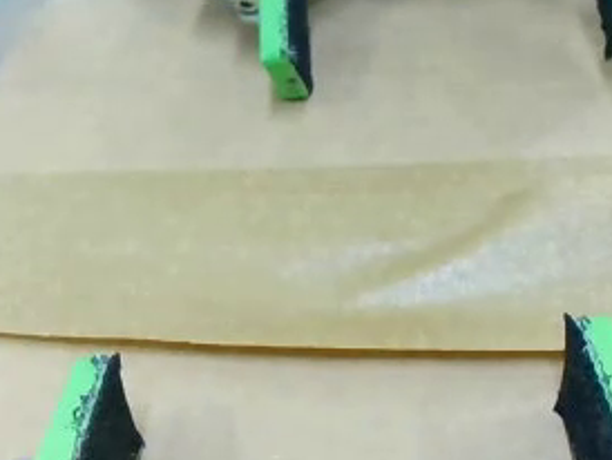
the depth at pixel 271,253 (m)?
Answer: Depth: 0.171 m.
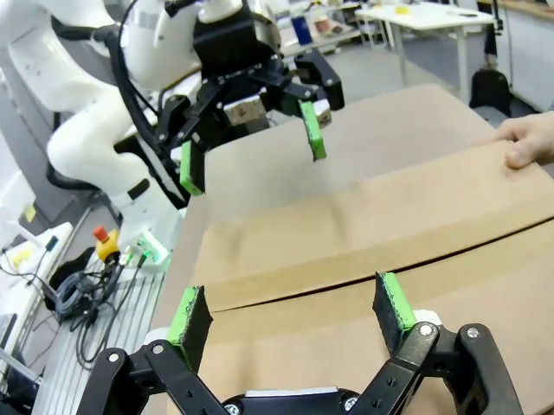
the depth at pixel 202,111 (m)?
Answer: Depth: 0.233 m.
